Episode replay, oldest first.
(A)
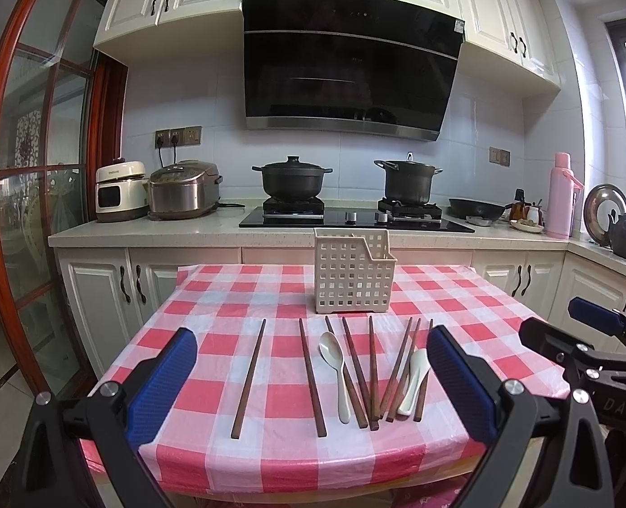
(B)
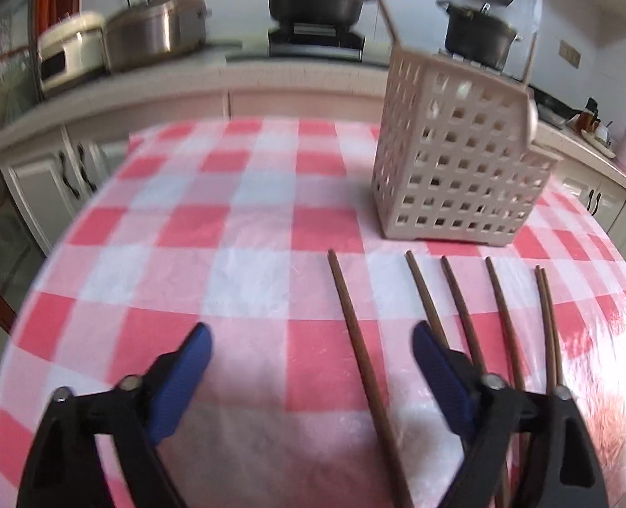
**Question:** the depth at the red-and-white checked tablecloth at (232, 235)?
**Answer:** Approximately 215 millimetres.

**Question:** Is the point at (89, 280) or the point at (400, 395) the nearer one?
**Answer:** The point at (400, 395), I think.

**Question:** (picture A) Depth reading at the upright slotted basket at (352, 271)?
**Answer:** It's about 487 millimetres away.

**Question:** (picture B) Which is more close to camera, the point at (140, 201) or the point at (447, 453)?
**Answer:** It's the point at (447, 453).

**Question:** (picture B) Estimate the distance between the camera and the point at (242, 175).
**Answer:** 280 millimetres from the camera.

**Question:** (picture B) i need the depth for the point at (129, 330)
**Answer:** Looks like 148 millimetres.

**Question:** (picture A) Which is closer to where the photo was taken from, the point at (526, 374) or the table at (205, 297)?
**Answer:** The point at (526, 374) is closest.

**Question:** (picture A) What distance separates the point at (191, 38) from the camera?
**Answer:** Looks like 880 millimetres.

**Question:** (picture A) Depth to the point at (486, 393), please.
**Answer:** Approximately 66 millimetres.

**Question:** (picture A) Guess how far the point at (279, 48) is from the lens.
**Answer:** 865 millimetres, roughly.

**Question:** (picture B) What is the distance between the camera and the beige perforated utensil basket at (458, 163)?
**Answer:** Roughly 168 millimetres.

